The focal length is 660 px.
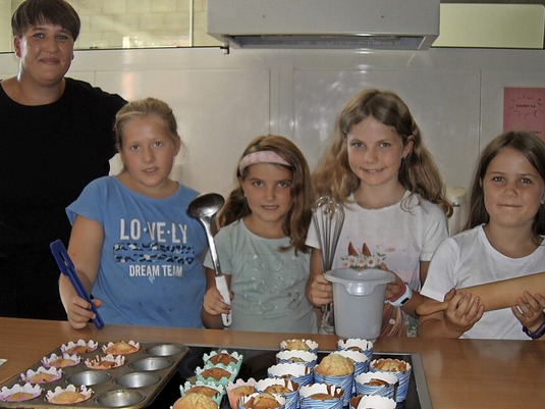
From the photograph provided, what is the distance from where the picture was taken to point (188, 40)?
2.88m

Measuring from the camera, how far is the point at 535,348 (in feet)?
3.75

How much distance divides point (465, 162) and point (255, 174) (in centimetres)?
142

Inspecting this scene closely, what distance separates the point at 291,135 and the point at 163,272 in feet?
4.95

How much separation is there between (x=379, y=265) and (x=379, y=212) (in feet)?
0.44

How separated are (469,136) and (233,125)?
3.24 feet

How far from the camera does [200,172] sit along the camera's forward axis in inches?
113

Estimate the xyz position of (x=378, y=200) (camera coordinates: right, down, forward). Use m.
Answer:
(0.26, -0.01, 1.61)

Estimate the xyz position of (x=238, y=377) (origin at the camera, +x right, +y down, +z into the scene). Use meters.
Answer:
(-0.05, 0.25, 0.96)

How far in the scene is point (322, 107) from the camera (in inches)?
110

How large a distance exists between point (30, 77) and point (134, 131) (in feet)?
1.36

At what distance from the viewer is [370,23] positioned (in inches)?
81.3

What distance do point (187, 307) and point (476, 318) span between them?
612mm

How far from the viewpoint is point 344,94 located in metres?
2.79

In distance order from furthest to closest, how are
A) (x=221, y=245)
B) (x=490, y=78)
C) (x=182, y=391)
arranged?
(x=490, y=78) → (x=221, y=245) → (x=182, y=391)

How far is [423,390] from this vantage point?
913 millimetres

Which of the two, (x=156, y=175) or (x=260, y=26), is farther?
(x=260, y=26)

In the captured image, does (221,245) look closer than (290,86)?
Yes

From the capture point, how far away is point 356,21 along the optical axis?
207 centimetres

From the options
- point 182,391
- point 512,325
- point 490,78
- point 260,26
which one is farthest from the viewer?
point 490,78

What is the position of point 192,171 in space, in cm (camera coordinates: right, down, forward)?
(-35, -14, 288)

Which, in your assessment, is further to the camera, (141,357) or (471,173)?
(471,173)

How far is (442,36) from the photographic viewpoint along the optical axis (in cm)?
277
